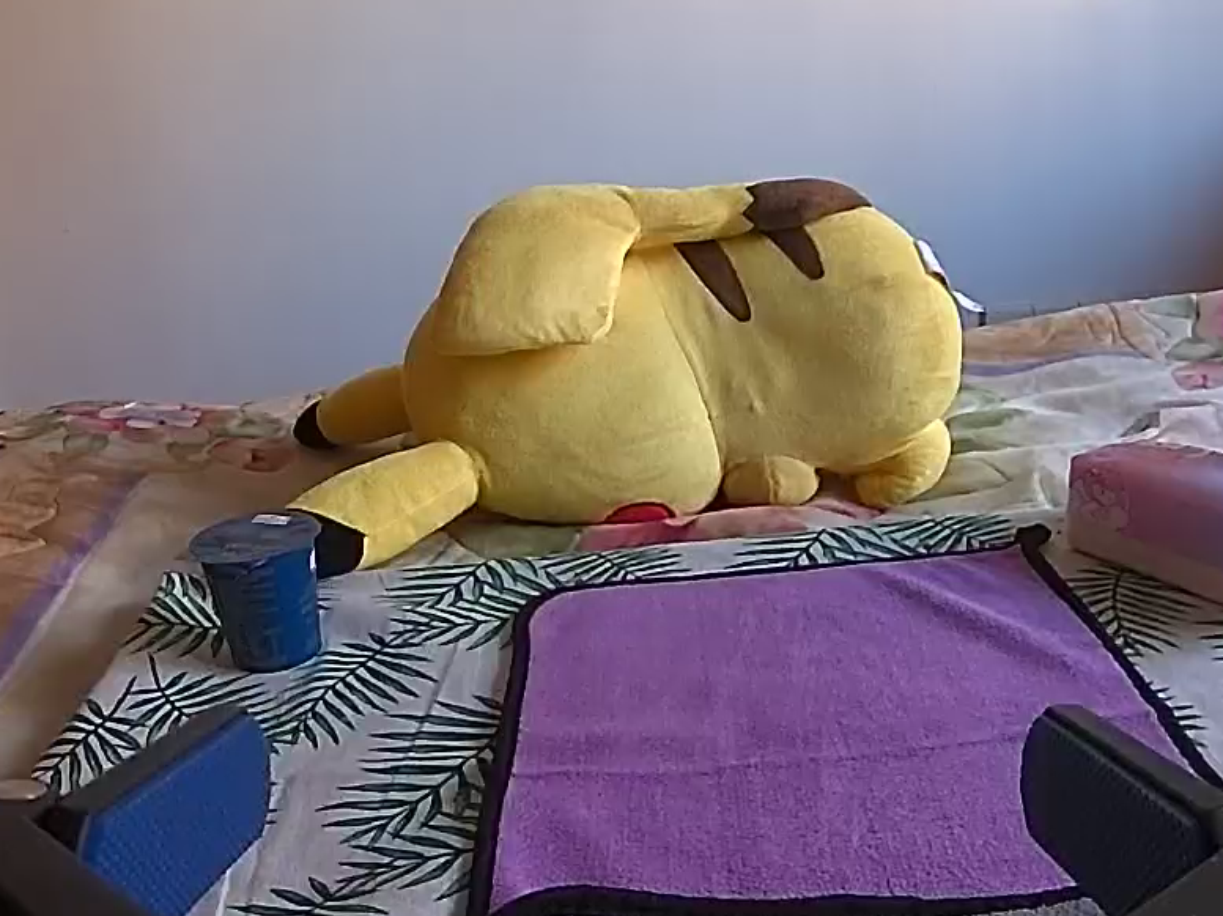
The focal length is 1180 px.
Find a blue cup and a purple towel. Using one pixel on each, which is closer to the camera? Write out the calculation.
Blue cup: at (263, 590), depth ≈ 54.9 cm
Purple towel: at (800, 726), depth ≈ 48.4 cm
Compare the depths: 48.4 < 54.9
Closer: purple towel
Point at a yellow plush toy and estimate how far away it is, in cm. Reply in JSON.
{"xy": [691, 364], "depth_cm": 77.0}
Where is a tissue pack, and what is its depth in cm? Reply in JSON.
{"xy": [1217, 529], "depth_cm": 55.1}
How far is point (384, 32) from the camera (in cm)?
164.9
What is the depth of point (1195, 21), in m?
1.678
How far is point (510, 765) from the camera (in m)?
0.465
